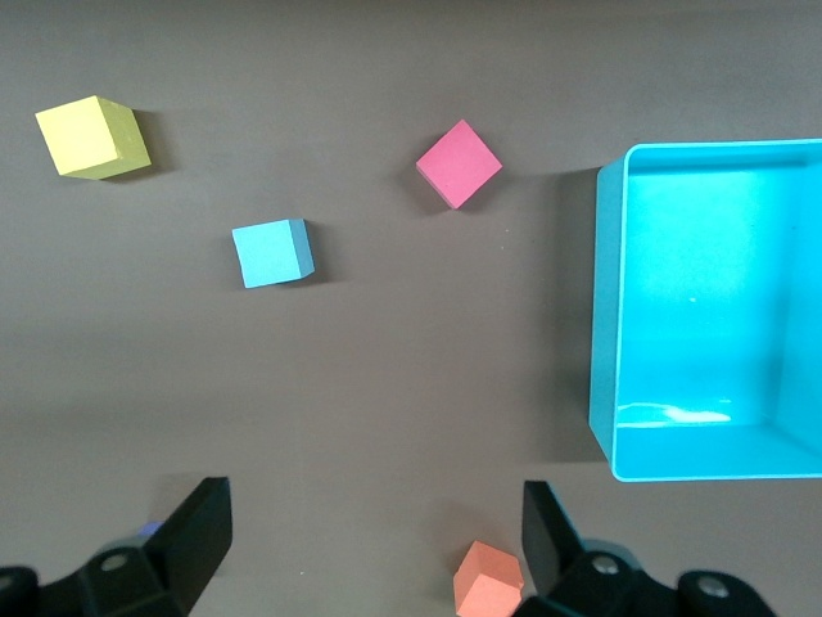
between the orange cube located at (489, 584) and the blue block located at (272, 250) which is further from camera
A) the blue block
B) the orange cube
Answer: B
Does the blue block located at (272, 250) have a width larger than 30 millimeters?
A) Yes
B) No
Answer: A
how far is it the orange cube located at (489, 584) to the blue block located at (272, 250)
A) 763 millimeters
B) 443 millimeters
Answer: B
